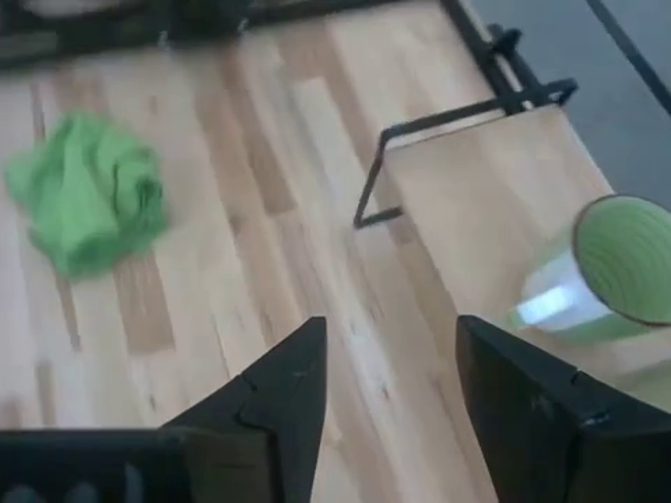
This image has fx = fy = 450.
**what sideways move puts the gripper in line with the green mug at [615, 285] in inches?**
6.9 inches to the right.

